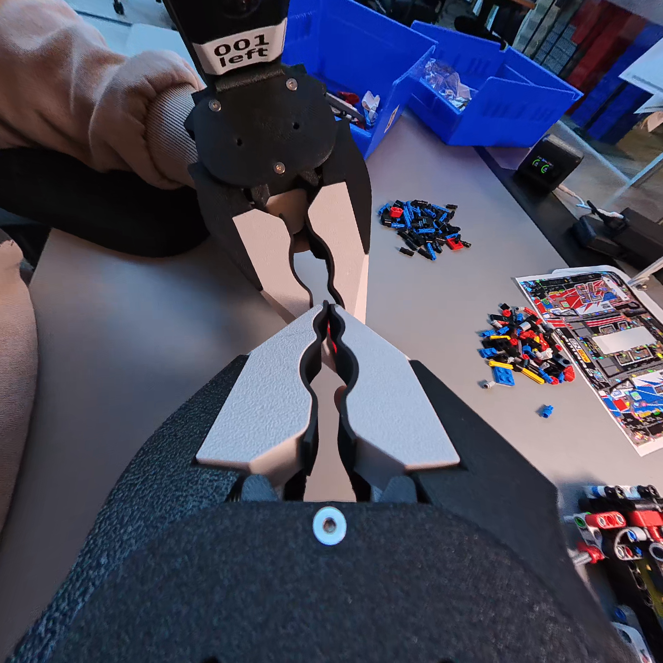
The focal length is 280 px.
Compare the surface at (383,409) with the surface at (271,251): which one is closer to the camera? The surface at (383,409)
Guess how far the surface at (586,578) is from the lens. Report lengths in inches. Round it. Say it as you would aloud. Seven inches
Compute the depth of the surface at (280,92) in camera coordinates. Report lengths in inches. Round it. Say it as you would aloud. Six inches
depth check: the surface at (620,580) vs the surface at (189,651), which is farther The surface at (620,580)
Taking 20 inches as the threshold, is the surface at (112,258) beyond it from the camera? Nope
